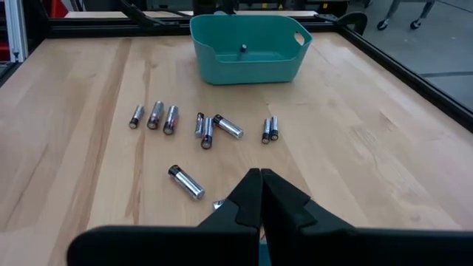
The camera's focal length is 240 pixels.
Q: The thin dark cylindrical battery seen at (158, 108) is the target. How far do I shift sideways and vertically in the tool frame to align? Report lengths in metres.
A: left 0.130 metres / down 0.032 metres
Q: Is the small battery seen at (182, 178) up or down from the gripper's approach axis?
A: down
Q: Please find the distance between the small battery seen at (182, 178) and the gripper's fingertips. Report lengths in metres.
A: 0.175 metres
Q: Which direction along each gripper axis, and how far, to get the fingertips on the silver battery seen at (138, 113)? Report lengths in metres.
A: left 0.156 metres / down 0.037 metres / forward 0.239 metres
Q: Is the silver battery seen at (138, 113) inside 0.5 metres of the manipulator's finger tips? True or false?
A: true
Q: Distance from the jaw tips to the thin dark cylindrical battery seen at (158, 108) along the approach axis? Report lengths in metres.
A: 0.250 metres
